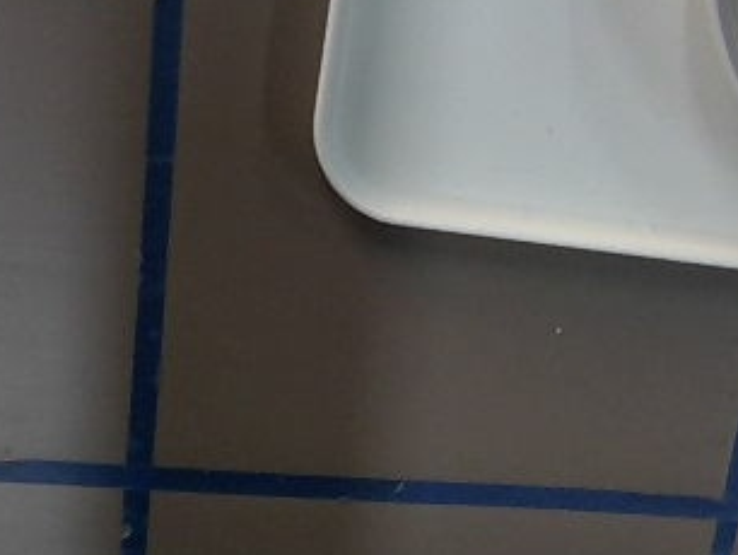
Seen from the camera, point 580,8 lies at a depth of 0.405 meters.
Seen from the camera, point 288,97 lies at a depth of 0.397 meters.
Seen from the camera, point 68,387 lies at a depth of 0.408 meters.
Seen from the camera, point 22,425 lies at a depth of 0.408 meters.
